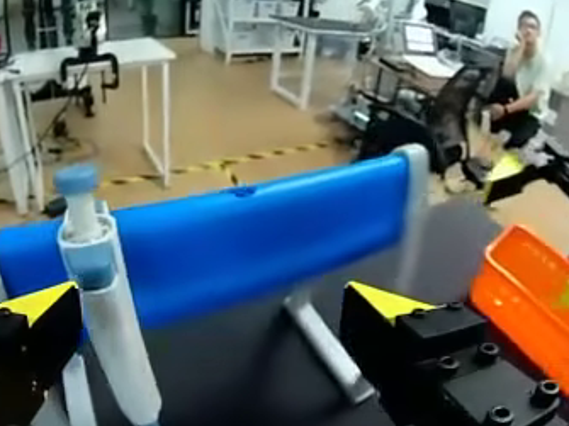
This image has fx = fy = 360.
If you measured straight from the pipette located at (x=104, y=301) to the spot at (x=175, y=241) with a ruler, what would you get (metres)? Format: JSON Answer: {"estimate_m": 0.05}
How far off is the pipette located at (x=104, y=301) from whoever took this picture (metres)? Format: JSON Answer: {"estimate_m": 0.13}
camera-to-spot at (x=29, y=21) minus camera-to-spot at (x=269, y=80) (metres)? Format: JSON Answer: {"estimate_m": -1.75}
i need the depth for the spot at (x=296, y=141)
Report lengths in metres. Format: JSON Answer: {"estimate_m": 2.61}
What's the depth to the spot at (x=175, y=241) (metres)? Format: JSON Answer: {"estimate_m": 0.17}
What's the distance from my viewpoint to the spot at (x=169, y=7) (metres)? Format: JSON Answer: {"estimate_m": 4.77}
